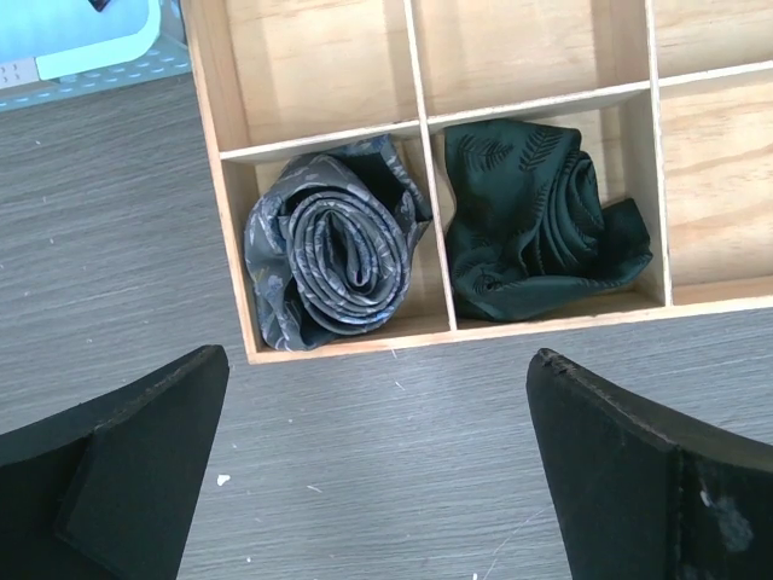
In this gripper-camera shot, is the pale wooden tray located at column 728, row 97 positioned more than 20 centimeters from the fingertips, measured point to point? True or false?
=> true
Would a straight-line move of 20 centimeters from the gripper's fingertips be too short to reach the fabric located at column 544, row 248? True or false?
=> false
